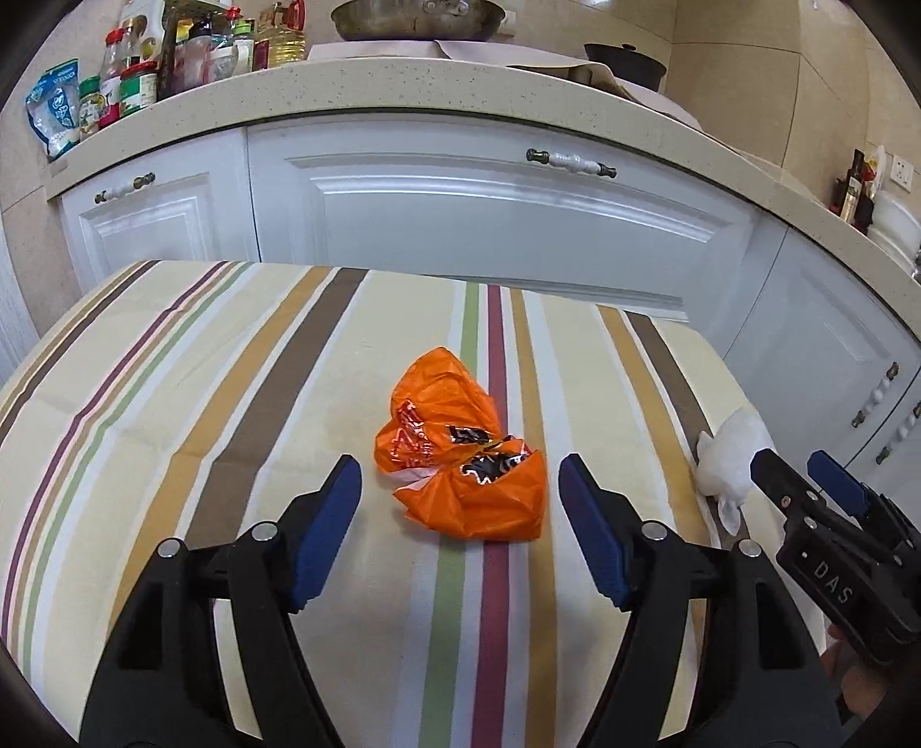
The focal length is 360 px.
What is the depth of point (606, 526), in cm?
7.8
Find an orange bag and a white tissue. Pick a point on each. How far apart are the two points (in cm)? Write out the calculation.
Orange bag: pixel (478, 481), depth: about 13.3 cm
White tissue: pixel (724, 455), depth: about 16.0 cm
Difference across the image: about 14.5 cm
Depth difference = 16.0 - 13.3 = 2.7 cm
Distance = sqrt(difference across the image^2 + depth difference^2) = sqrt(14.5^2 + 2.7^2) = 14.7 cm
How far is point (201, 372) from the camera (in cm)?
20.4
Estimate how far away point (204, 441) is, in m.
0.17
